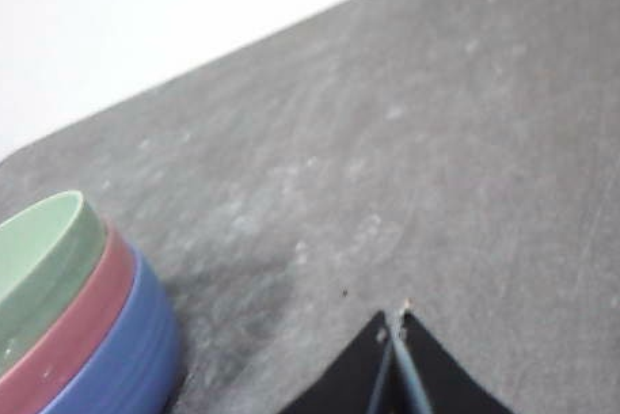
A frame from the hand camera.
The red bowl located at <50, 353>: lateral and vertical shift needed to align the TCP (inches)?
5.5 in left / 2.9 in down.
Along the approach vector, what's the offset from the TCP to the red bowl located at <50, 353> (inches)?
Approx. 3.9 in.
